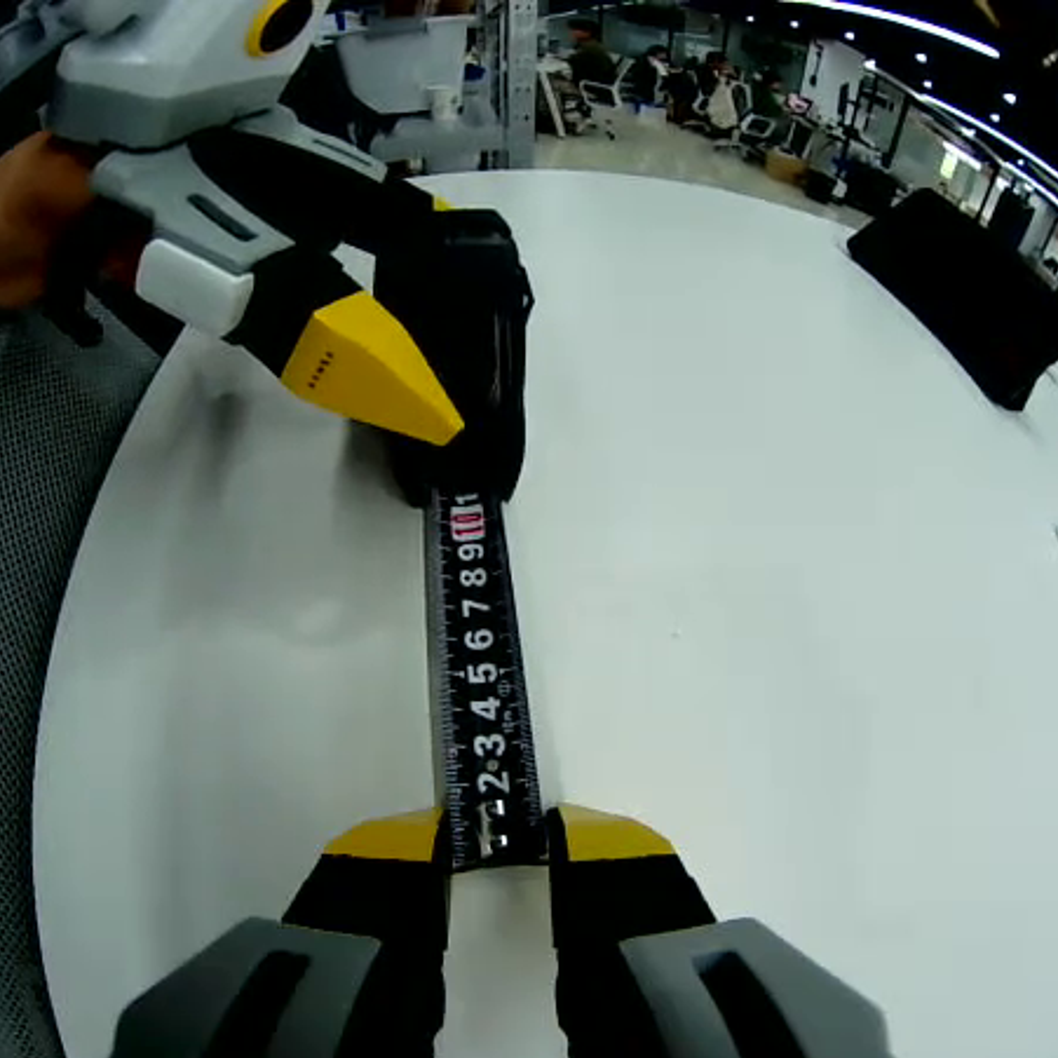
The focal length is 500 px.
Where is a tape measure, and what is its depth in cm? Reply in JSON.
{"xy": [482, 721], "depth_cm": 12.4}
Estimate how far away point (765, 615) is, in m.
0.148
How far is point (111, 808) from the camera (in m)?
0.120
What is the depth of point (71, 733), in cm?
13.2
